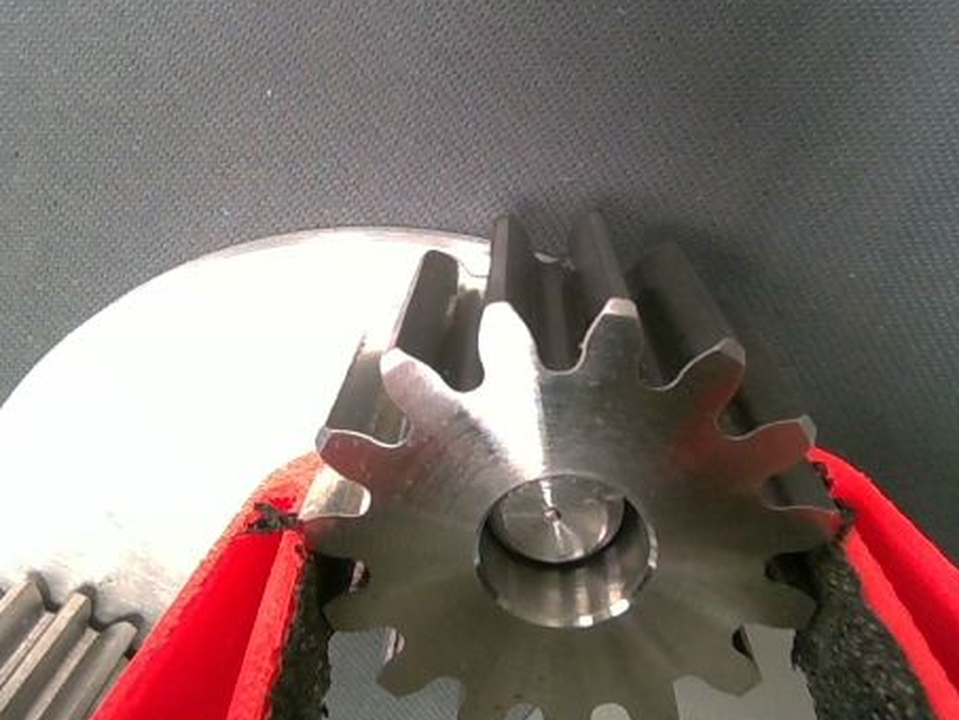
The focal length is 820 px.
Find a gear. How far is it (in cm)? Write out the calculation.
Location: (570, 530)
Endpoints: (405, 307), (688, 675)
Span in the image = sqrt((688 - 405)**2 + (675 - 307)**2) = 464 px
Physical span ~ 4.4 cm
Depth = focal length * physical span / span in the image = 820 * 4.4 / 464 = 7.8 cm
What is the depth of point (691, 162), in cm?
10.5
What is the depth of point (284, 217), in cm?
11.0
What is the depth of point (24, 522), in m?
0.119
